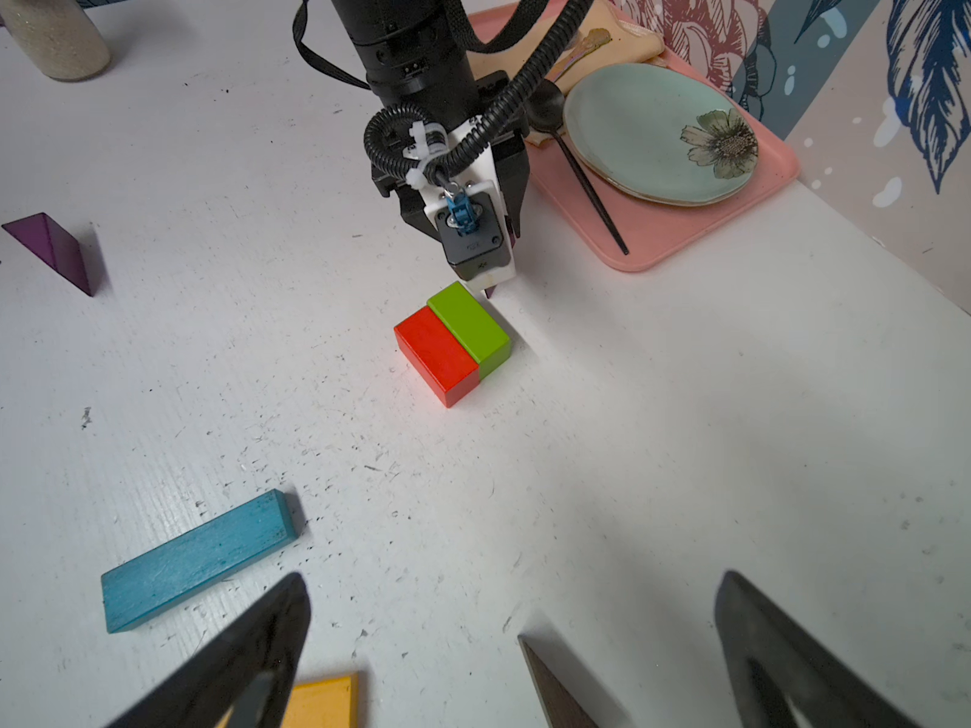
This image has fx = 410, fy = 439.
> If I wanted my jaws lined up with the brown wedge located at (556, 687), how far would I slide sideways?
Right: 20 mm.
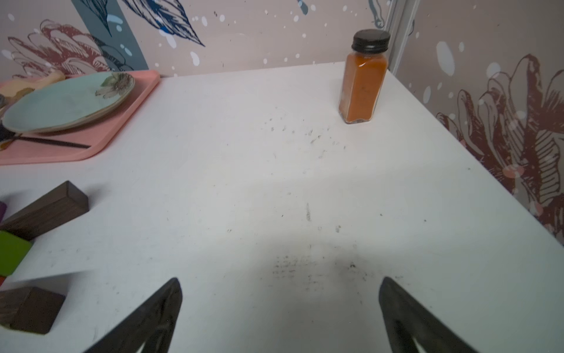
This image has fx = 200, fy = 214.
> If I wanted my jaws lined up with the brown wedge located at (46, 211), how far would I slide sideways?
Left: 241 mm.
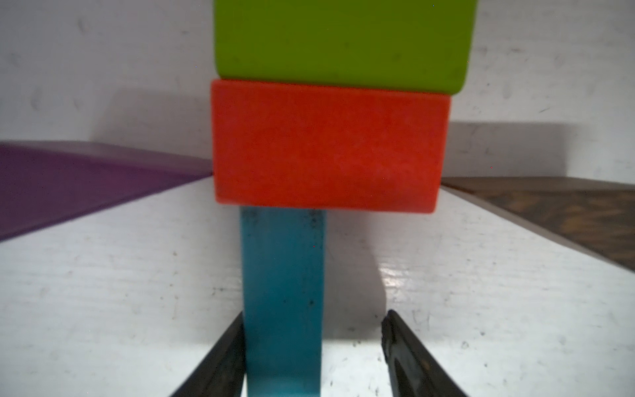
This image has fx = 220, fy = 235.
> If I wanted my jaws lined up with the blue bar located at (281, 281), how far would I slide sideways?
Left: 12 mm.
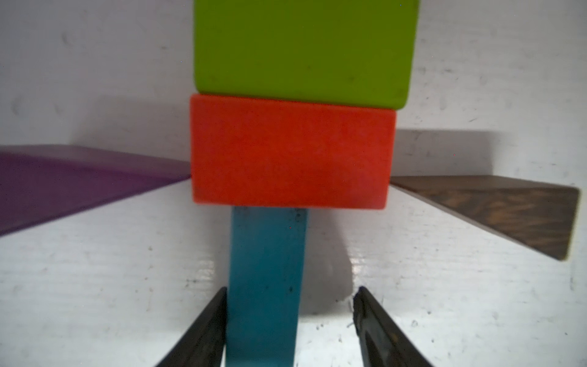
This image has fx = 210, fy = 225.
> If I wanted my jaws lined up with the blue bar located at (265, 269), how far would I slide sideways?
Left: 10 mm.
